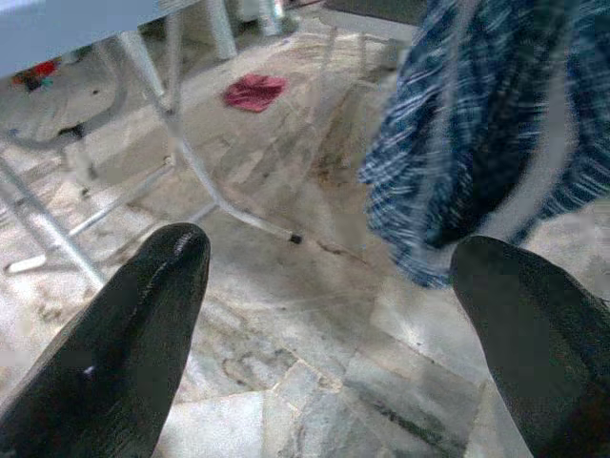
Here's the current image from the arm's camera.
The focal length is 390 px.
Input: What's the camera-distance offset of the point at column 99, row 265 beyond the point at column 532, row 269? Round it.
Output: around 0.96 m
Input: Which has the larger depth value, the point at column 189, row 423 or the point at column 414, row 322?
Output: the point at column 414, row 322
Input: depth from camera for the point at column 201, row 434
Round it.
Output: around 0.77 m
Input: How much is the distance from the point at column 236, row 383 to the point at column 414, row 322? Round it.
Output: around 0.42 m
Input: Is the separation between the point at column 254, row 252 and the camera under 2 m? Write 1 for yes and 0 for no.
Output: 1
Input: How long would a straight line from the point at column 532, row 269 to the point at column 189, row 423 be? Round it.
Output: around 0.85 m
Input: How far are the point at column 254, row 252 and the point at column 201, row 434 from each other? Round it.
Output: around 0.44 m
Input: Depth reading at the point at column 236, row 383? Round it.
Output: around 0.83 m
